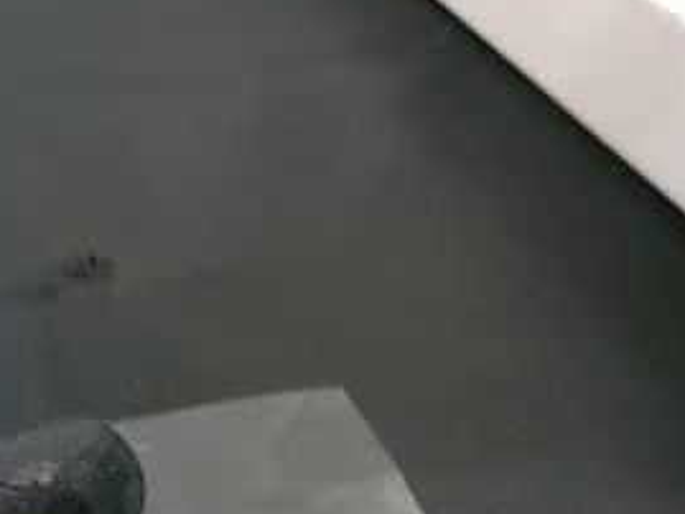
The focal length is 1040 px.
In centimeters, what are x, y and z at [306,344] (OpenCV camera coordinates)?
(-0.6, 1.5, 18.0)

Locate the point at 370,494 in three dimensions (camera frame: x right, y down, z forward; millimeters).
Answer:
(4, 34, 146)

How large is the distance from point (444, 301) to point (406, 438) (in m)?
0.033

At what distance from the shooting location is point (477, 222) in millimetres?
205

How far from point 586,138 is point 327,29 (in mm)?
77

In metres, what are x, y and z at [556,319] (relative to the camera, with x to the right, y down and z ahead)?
(0.038, 0.011, 0.183)

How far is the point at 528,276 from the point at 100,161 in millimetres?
95

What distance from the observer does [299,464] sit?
0.152 metres

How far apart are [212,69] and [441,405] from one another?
11.9cm

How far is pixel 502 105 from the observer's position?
236 millimetres

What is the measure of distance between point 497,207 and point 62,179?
9.0 centimetres

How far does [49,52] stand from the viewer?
26.2 centimetres

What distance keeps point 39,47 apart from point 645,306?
16.4 centimetres

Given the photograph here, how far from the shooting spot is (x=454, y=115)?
9.20 inches

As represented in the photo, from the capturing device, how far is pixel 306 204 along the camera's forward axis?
0.693 ft

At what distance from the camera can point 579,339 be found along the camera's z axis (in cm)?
17.9

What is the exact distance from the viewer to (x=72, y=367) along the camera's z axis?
0.176 metres

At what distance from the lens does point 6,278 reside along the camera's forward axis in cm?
19.5
